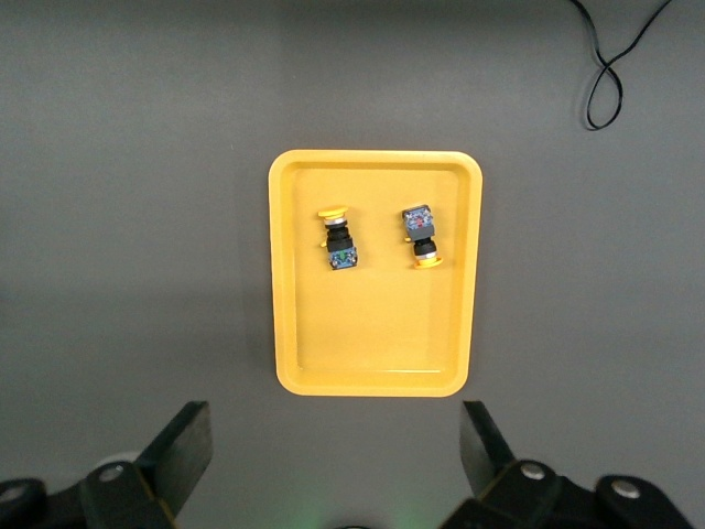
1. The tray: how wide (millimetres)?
268 millimeters
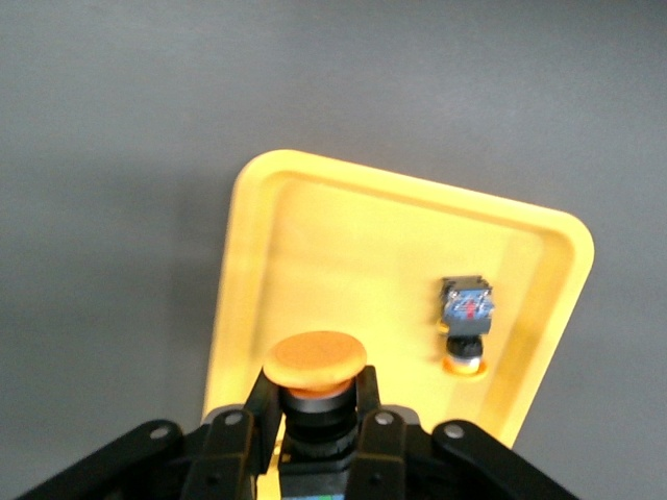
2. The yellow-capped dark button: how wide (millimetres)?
37 millimeters
